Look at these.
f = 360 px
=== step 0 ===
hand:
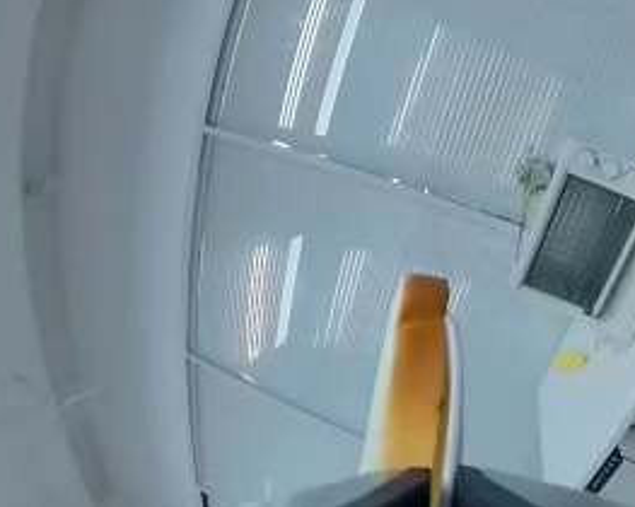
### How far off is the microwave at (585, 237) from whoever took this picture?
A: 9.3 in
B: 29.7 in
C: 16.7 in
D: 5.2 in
B

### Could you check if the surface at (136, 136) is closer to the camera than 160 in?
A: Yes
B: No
A

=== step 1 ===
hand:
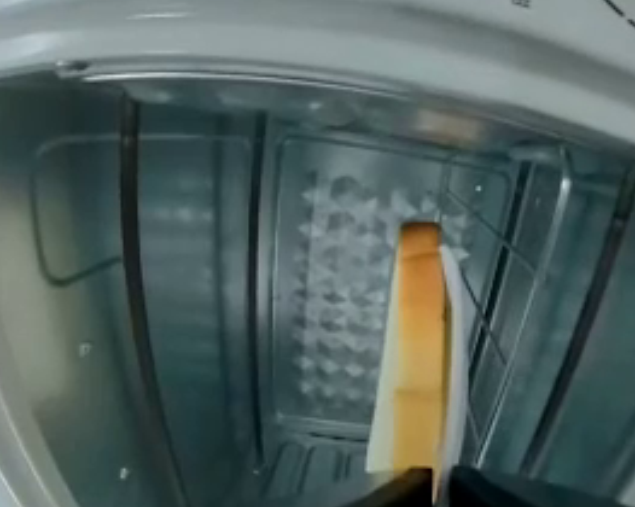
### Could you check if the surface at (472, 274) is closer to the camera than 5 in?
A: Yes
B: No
B

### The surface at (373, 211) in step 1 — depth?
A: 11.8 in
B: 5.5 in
A

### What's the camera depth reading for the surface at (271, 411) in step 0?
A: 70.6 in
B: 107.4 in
A

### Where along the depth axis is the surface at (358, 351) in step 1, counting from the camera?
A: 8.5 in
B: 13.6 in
B

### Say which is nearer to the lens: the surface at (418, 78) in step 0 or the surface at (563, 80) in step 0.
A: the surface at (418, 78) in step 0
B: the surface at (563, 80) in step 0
B

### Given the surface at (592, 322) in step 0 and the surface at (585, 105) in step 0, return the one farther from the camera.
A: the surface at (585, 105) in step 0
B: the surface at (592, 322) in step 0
A

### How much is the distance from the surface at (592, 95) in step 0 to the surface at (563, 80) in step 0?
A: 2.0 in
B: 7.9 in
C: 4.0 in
C

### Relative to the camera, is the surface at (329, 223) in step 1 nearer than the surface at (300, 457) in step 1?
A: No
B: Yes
B

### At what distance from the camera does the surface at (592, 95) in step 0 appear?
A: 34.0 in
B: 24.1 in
A

